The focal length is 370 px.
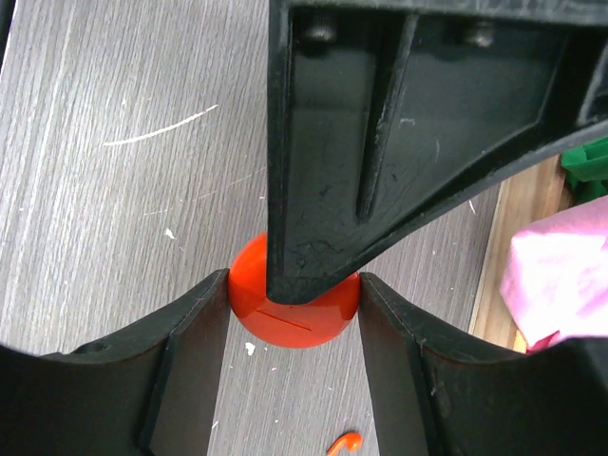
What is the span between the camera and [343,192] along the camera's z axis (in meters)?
0.090

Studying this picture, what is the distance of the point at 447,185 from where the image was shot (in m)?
0.088

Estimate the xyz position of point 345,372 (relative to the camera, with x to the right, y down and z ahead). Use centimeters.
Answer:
(4.0, 12.0, 31.9)

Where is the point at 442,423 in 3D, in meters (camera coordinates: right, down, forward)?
(0.025, 0.033, 0.064)

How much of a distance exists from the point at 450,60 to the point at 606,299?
356 millimetres

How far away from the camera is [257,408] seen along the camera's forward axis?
0.967 ft

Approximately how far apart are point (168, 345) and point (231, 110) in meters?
0.221

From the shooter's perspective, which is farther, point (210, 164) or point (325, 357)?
point (325, 357)

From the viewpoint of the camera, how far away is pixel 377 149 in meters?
0.083

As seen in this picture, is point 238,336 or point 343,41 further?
point 238,336

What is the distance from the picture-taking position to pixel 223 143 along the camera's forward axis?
26.8 centimetres

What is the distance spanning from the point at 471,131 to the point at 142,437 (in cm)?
9.2

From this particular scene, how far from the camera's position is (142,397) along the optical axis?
0.066 m

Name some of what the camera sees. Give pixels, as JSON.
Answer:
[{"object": "orange-red earbud", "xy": [342, 444]}]

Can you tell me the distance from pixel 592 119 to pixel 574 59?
12mm

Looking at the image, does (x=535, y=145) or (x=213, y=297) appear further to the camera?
(x=213, y=297)

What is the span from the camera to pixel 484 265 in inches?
14.17

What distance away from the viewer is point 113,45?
23.9 centimetres
